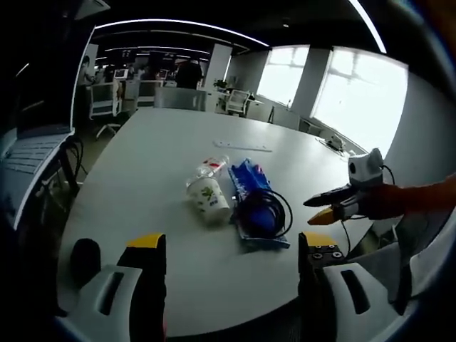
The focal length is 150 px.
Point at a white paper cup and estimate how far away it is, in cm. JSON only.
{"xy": [204, 192], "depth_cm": 28.9}
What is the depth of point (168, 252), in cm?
21.3
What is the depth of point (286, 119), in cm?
164.1
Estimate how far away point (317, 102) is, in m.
2.493
